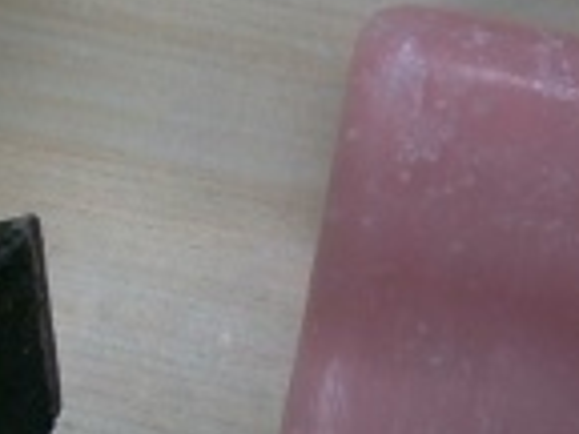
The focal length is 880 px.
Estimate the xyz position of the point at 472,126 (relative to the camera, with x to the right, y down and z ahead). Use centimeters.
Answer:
(2.1, -1.1, 10.0)

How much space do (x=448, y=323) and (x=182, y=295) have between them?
0.055 metres

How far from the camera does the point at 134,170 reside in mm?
145

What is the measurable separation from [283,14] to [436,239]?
0.050 m

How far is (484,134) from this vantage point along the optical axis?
0.327 ft

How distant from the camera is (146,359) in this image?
0.486 feet

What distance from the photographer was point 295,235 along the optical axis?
139mm

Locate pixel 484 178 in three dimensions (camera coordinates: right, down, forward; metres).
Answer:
(0.023, -0.004, 0.100)

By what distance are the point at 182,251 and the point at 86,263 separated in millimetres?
17

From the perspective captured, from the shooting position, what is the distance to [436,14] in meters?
0.104

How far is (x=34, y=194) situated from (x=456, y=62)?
0.080 meters

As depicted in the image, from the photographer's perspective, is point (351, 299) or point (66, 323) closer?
point (351, 299)

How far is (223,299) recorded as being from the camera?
0.143 meters

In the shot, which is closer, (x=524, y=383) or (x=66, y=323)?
(x=524, y=383)

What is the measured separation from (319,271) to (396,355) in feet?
0.046

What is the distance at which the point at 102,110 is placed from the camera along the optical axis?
14.5 centimetres

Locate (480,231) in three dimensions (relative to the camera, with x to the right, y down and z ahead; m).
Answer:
(0.023, 0.002, 0.101)

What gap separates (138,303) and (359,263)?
2.11 inches

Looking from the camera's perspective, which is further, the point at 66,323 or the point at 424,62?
the point at 66,323

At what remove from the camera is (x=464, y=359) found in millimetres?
103

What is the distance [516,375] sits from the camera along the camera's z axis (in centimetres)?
10.2
